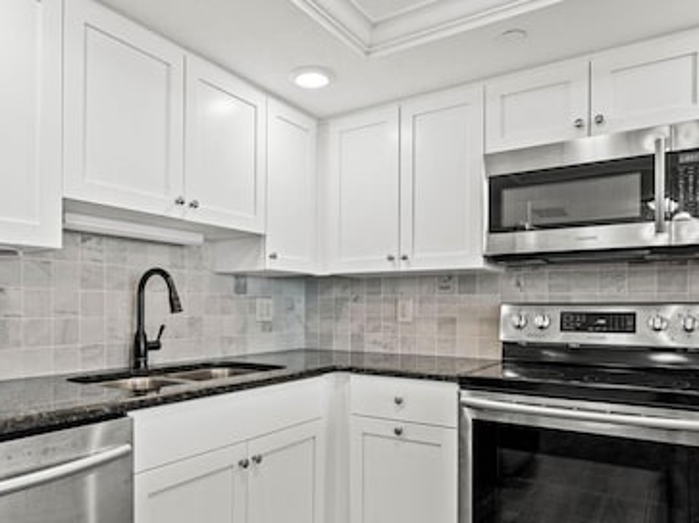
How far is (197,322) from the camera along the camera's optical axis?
2.51 metres

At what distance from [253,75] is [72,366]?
136cm

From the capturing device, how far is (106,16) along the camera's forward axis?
5.98 ft

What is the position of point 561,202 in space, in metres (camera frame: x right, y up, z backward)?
(0.81, 0.22, -2.26)

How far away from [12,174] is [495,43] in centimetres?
167

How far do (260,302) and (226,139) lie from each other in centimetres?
92

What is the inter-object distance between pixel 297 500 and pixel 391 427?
1.53ft

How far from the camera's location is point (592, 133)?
2221 mm

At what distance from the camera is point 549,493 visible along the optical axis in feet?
6.06

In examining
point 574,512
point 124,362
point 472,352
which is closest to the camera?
point 574,512

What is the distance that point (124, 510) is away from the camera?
1412 mm

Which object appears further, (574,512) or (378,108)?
(378,108)

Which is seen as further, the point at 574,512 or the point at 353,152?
the point at 353,152

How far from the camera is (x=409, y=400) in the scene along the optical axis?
218cm

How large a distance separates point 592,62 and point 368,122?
97 cm

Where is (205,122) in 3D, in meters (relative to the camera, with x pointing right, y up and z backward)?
(-0.56, 0.52, -2.19)

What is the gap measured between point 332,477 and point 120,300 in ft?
3.69

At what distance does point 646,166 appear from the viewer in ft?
6.89

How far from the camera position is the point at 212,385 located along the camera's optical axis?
1.73 m

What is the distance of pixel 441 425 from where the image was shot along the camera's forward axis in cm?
210

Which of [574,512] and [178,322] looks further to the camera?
[178,322]

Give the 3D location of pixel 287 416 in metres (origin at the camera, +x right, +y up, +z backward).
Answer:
(-0.23, -0.58, -2.04)

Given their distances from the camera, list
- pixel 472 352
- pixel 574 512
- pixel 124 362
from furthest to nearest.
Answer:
pixel 472 352 > pixel 124 362 > pixel 574 512
